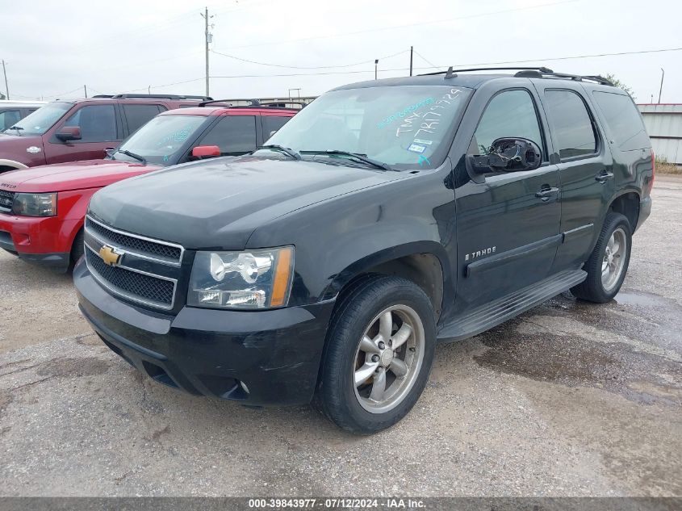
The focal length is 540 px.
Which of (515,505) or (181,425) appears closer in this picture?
(515,505)

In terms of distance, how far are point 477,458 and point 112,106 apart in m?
7.21

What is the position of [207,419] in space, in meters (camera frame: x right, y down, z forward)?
(-0.74, 0.91, 3.01)

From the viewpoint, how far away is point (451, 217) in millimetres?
3074

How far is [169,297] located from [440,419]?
1.63 meters

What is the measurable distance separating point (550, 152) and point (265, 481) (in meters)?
2.93

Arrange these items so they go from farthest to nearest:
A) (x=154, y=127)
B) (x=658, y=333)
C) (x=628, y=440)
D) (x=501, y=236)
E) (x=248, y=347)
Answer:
(x=154, y=127) > (x=658, y=333) > (x=501, y=236) > (x=628, y=440) > (x=248, y=347)

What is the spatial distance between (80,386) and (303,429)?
57.2 inches

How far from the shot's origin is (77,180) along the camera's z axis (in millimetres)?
5172

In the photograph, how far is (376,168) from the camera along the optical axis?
10.3ft

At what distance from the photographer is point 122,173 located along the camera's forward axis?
215 inches

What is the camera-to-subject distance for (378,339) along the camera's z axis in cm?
284

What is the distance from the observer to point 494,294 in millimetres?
3611

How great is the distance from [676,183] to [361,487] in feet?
61.6

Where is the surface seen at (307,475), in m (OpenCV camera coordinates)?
(-0.16, 1.03, 2.57)

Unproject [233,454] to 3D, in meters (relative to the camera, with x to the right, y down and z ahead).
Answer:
(-0.54, 0.99, 2.72)

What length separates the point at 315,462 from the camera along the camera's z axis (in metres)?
2.66

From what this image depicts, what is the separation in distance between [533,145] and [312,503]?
2.28 metres

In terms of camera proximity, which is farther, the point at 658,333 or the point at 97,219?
the point at 658,333

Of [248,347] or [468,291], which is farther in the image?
[468,291]

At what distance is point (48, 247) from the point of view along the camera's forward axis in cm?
504

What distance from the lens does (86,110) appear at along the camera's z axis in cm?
765

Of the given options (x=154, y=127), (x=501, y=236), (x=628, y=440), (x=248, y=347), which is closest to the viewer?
(x=248, y=347)
